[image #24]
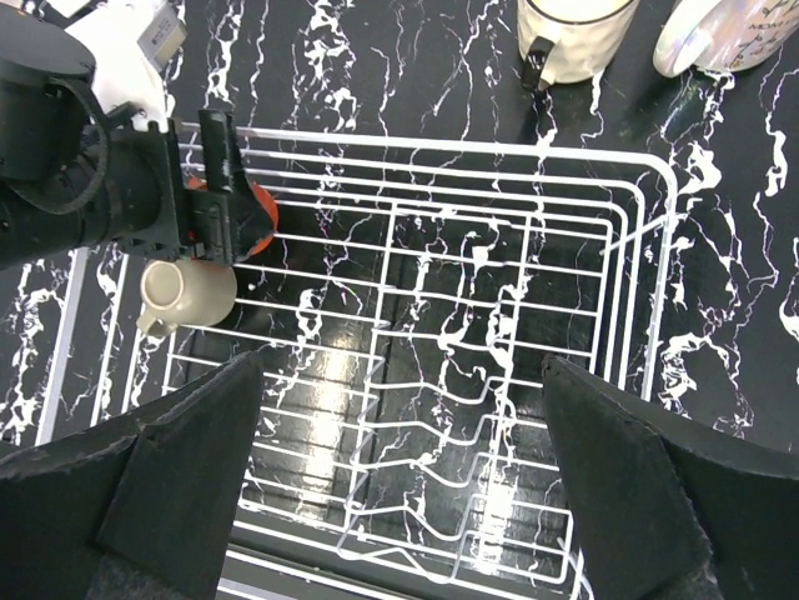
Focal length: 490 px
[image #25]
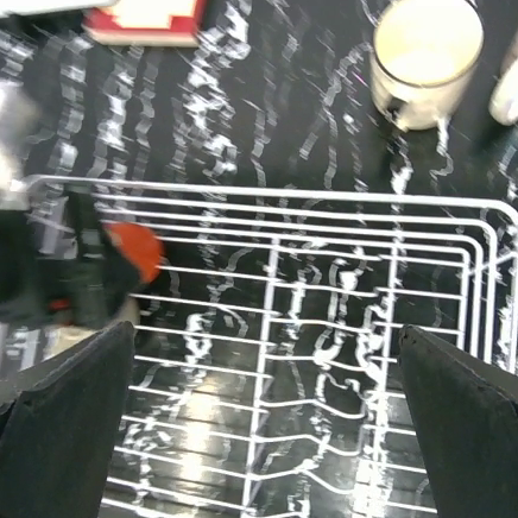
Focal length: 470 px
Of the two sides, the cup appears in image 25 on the right.
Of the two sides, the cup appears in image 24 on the left.
